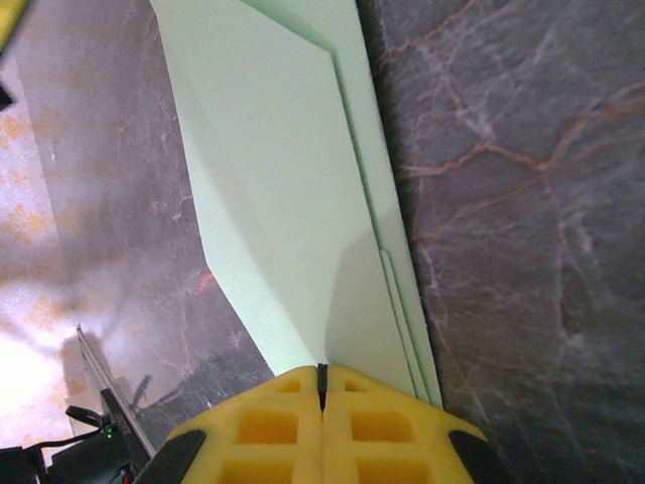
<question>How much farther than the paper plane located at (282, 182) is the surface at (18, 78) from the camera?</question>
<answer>The surface at (18, 78) sits 17.1 in further back.</answer>
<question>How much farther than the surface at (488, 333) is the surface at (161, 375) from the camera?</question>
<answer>The surface at (161, 375) sits 7.0 in further back.</answer>
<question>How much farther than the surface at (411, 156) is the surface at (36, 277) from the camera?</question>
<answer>The surface at (36, 277) sits 20.9 in further back.</answer>
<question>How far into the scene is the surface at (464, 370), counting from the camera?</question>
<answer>The camera is 2.6 in from the surface at (464, 370).</answer>
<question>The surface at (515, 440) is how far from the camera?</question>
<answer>Somewhere near 2.4 in.</answer>
